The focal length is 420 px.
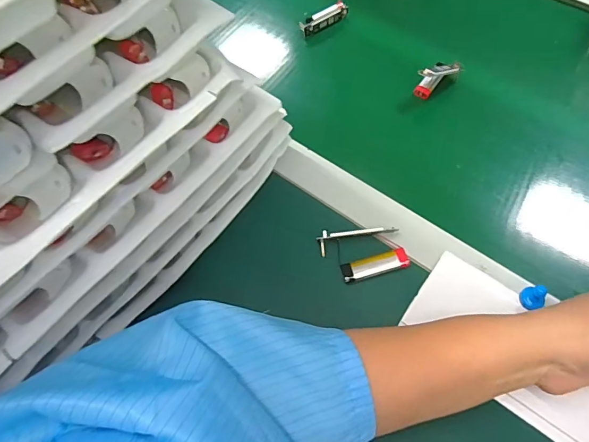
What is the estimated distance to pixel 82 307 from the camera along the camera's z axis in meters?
0.28

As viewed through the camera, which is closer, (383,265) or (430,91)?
(383,265)

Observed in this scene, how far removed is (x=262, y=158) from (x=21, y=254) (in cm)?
18.4

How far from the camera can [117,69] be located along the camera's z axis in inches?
9.39

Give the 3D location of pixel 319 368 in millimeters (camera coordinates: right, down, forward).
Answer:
(17, 84, 252)

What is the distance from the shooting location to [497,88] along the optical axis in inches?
48.42

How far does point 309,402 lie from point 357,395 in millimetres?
28

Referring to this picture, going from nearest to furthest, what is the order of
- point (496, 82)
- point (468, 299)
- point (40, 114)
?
1. point (40, 114)
2. point (468, 299)
3. point (496, 82)

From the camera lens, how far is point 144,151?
0.781ft

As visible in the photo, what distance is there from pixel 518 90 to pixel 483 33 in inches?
8.26

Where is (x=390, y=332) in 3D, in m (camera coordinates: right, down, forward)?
(0.061, 0.069, 0.263)

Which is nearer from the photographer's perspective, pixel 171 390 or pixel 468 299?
pixel 171 390

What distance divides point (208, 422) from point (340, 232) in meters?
0.19

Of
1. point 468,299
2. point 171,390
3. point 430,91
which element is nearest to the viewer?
point 171,390

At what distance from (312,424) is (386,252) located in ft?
0.50

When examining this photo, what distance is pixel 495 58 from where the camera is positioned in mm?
1203

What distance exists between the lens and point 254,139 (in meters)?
0.33

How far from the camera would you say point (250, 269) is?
36.3 centimetres

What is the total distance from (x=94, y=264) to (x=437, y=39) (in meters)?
1.32

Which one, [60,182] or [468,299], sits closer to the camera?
[60,182]

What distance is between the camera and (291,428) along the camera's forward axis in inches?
9.68

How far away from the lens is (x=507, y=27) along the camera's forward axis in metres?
1.14

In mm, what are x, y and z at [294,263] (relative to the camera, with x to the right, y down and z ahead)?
(3, 34, 363)
